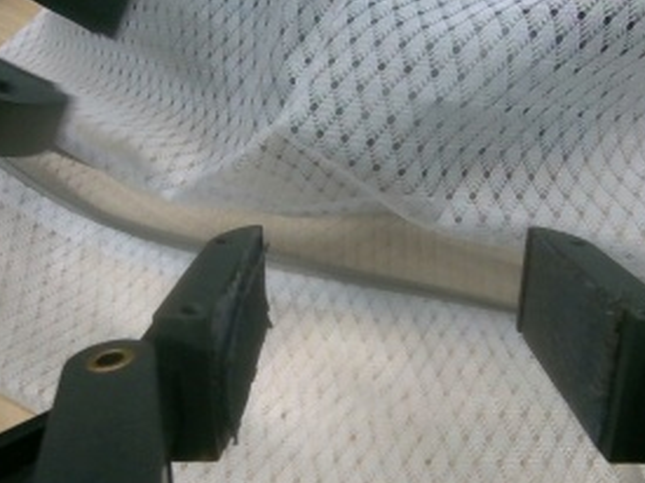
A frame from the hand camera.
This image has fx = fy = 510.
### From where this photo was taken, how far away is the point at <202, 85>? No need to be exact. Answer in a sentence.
The photo places the point at <202, 85> at a depth of 0.18 meters.

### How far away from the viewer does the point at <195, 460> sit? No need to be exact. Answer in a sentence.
Relative to the camera, the point at <195, 460> sits at a depth of 0.07 meters.

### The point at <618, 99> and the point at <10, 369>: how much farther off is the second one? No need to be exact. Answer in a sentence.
The offset in depth of the point at <10, 369> relative to the point at <618, 99> is 0.05 meters.

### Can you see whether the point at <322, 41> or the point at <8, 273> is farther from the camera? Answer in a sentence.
Of the point at <322, 41> and the point at <8, 273>, the camera is farther from the point at <8, 273>.

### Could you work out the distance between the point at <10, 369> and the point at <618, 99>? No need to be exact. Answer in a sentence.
The point at <618, 99> lies at a distance from the point at <10, 369> of about 0.21 meters.

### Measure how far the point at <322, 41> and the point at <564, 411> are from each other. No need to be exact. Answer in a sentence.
The point at <322, 41> and the point at <564, 411> sit about 0.13 meters from each other.

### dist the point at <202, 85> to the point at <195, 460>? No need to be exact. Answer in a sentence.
The direct distance between the point at <202, 85> and the point at <195, 460> works out to 0.14 meters.

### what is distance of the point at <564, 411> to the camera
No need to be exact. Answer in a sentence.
The point at <564, 411> is at a depth of 0.15 meters.

